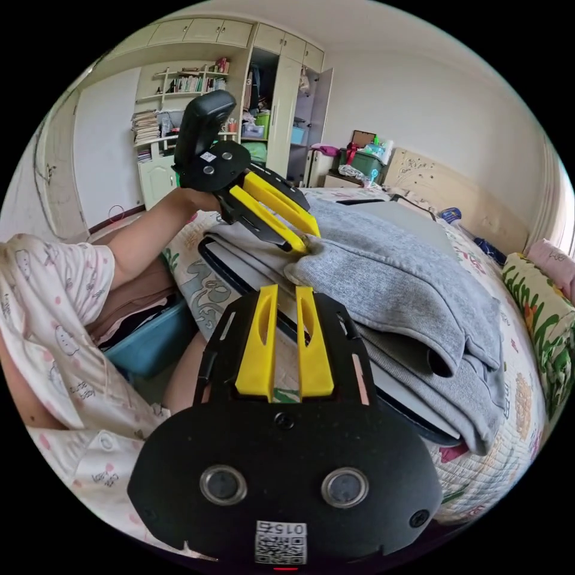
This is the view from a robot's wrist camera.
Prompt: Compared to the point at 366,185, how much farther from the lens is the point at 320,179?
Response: 2.8 feet

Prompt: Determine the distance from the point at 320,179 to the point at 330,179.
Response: 1.8 feet

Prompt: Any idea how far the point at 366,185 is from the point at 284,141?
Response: 7.5 feet

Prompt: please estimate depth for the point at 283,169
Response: 11.5 feet

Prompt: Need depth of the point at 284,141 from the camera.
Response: 9.7 feet

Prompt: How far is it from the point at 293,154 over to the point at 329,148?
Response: 4.3 feet

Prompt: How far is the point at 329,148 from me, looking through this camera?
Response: 8.6 feet

